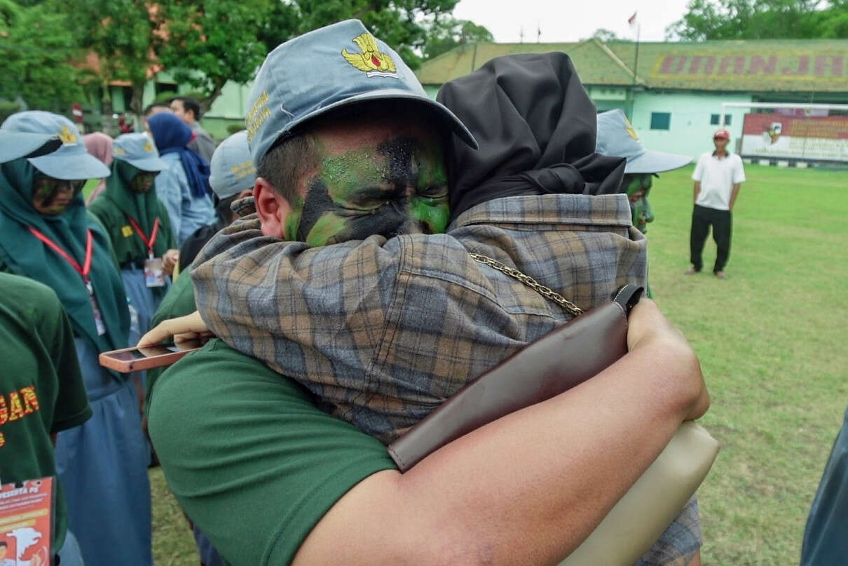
### What's the range from the camera to the red lanyard at (68, 257)? Answer in a sentence.
I'd estimate 2.32 metres.

### The red lanyard at (68, 257) and the phone in hand at (146, 356): distance? Answer in a sentence.
I get 1.22 metres.

